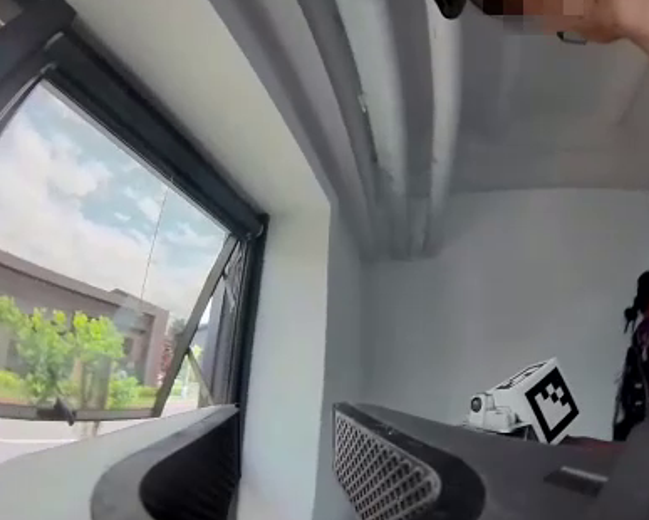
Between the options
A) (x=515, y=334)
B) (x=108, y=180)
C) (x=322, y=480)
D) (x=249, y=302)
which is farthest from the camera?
(x=515, y=334)

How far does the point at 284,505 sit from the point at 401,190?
1227 millimetres

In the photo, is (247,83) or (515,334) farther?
(515,334)

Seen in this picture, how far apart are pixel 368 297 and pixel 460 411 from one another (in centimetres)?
93.2

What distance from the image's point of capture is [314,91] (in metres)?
0.711

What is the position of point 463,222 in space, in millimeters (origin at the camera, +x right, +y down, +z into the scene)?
(1020, -285, 1787)

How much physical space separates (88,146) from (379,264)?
1720 millimetres

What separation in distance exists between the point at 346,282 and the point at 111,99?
999 mm

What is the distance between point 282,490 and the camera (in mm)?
543

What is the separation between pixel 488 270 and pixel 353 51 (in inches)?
61.05

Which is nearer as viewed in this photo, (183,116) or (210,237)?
(183,116)

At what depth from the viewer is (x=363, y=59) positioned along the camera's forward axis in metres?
0.604

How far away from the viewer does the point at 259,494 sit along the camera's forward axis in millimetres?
551

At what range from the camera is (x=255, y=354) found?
0.755 metres

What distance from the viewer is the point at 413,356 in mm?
1507

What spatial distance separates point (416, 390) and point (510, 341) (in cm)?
65.9

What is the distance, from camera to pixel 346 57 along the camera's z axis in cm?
64.1

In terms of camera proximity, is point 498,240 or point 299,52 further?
point 498,240

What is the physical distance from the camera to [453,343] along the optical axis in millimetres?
1473

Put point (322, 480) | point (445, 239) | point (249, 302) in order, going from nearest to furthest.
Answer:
point (322, 480) < point (249, 302) < point (445, 239)

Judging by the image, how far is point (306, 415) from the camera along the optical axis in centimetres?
62.9

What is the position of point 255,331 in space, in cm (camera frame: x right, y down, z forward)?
(-22.4, 23.5, 79.1)

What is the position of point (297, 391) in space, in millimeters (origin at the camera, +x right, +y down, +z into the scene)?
(-70, 377, 666)
